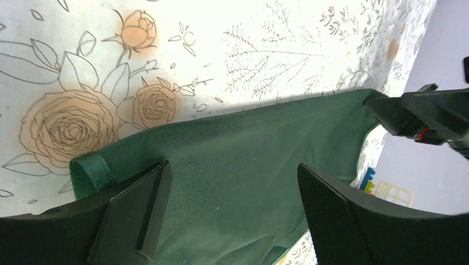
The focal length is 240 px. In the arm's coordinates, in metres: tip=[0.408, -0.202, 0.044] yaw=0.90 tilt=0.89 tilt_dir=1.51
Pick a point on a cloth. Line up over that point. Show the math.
Cloth: pixel (235, 154)
Going straight down, the gripper lands at: (204, 150)
Error right in the image ≈ 0.032 m
Error up in the image ≈ -0.016 m
Image right, in the arm's axes = (cos(yaw), sin(yaw)) = (cos(0.90), sin(0.90)) = (0.622, 0.783)
Image up, in the arm's axes = (-sin(yaw), cos(yaw)) = (-0.783, 0.622)
Move = error right × image right + error up × image up = 0.032 × (0.622, 0.783) + (-0.016) × (-0.783, 0.622) = (0.032, 0.015) m
New position = tip + move = (0.408, -0.202) + (0.032, 0.015) = (0.440, -0.187) m
Distance to move = √(0.032² + 0.015²) = 0.035 m
Already lined up (within 0.02 m)? 0.035 ≥ 0.02, so no
